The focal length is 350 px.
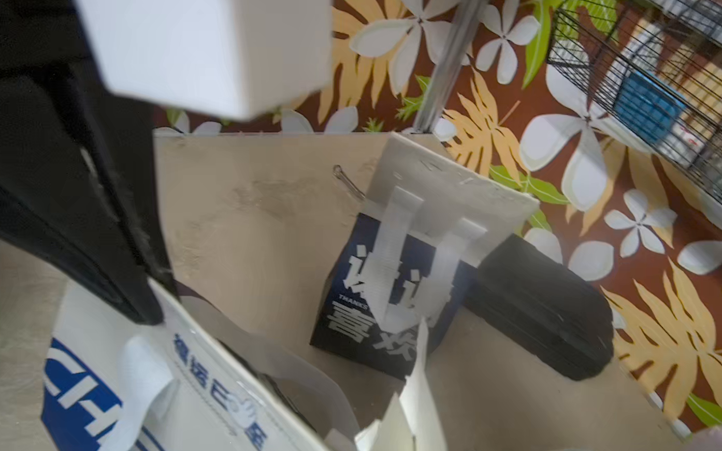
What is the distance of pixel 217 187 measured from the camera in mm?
531

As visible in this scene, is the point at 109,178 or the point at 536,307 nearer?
the point at 109,178

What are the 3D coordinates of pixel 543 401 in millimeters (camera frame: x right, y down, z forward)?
(241, 217, 414)

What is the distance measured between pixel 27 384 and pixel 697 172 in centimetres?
64.5

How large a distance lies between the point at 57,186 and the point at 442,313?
0.278 meters

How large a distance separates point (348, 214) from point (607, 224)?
42.4 cm

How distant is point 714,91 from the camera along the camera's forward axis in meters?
0.391

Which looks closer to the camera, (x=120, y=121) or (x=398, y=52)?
(x=120, y=121)

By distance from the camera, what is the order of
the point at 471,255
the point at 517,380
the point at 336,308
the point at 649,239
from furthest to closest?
the point at 649,239 → the point at 517,380 → the point at 336,308 → the point at 471,255

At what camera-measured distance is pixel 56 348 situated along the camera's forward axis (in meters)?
0.181

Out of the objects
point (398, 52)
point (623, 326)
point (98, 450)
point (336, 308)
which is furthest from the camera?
point (398, 52)

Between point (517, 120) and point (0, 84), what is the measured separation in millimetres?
697

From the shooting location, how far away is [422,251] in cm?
30.9

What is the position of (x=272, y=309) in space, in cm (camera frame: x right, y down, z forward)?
(-9.9, 9.3, 42.0)

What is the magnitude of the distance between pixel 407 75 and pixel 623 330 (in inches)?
24.41

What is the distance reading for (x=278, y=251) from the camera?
1.572 feet

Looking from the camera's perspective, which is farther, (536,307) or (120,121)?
(536,307)

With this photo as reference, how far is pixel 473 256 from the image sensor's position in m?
0.305

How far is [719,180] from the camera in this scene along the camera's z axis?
0.298m

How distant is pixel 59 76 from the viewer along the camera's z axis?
10.7cm

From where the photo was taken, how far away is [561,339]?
1.363 feet

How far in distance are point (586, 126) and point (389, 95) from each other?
15.81 inches

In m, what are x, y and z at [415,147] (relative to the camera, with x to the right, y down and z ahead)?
(0.038, -0.048, 0.238)
